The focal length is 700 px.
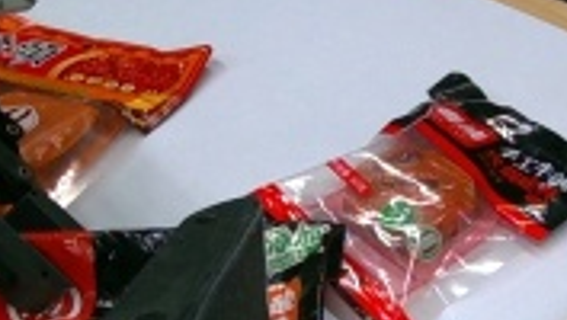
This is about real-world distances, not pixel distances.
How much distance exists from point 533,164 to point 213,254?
29.1 cm

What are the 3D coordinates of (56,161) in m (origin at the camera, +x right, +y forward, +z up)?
(-0.113, 0.380, -0.001)

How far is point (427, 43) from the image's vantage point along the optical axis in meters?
0.475

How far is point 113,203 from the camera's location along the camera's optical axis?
36.7 centimetres

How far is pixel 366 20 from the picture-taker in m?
0.507

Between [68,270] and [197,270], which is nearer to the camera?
[197,270]

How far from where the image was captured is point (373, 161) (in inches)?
13.26

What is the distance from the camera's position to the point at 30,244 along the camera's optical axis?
0.288m

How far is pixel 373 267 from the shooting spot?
11.77 inches

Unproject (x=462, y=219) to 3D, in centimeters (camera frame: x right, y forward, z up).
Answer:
(8.3, 31.2, -2.7)

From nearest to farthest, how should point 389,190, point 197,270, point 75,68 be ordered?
point 197,270 → point 389,190 → point 75,68

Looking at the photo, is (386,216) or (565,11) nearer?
(386,216)

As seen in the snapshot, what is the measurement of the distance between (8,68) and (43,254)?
212 millimetres

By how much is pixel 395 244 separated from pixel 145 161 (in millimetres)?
156

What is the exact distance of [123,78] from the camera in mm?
456

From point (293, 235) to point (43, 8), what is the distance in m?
0.350

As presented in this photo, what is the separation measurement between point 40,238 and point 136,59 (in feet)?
0.660

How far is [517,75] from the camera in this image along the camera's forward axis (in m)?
0.433

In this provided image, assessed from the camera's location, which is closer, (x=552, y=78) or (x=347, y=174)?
(x=347, y=174)

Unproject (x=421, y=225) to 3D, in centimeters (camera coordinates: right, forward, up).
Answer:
(6.2, 30.4, -2.9)

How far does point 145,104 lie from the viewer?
1.395ft

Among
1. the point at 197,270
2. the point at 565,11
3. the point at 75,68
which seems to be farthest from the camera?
the point at 565,11

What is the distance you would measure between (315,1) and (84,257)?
308 mm
